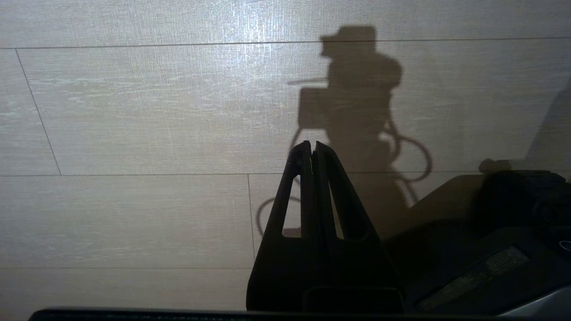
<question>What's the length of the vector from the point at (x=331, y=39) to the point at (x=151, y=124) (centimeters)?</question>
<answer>Just about 29 centimeters.</answer>
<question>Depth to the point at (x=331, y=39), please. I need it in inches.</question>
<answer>I'd estimate 15 inches.</answer>
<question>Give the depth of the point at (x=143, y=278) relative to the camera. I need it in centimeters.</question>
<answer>The camera is 56 centimeters from the point at (x=143, y=278).</answer>
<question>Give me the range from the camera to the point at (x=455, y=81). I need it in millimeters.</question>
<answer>408 millimeters, roughly.</answer>
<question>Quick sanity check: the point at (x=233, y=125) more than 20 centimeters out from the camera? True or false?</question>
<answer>true</answer>
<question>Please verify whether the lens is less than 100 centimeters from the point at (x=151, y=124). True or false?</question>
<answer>true</answer>
